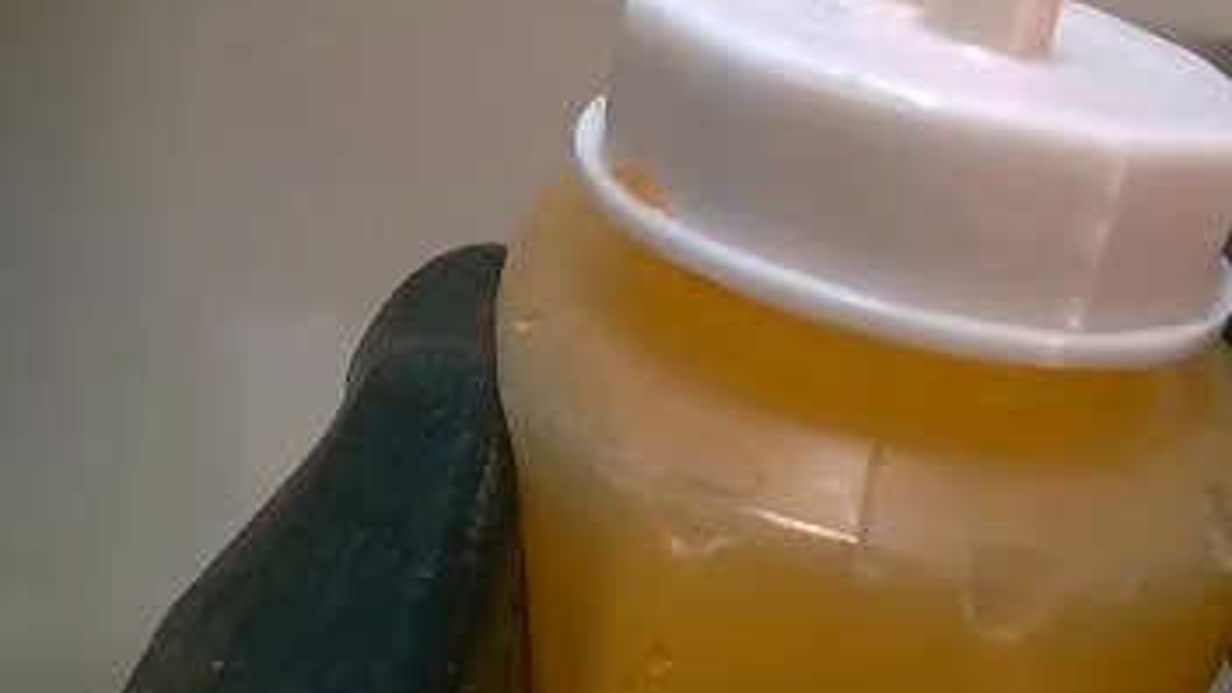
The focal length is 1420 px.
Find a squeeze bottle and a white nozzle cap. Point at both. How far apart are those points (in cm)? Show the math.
Squeeze bottle: pixel (904, 470), depth ≈ 6.3 cm
White nozzle cap: pixel (890, 138), depth ≈ 5.9 cm
Offset in the image plane ≈ 1.4 cm
Depth offset = 6.3 − 5.9 = 0.4 cm
Distance = √(offset in the image plane² + depth offset²) = √(1.4² + 0.4²) = 1.5 cm
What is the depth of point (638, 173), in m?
0.067
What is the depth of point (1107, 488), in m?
0.066
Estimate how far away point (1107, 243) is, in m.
0.061
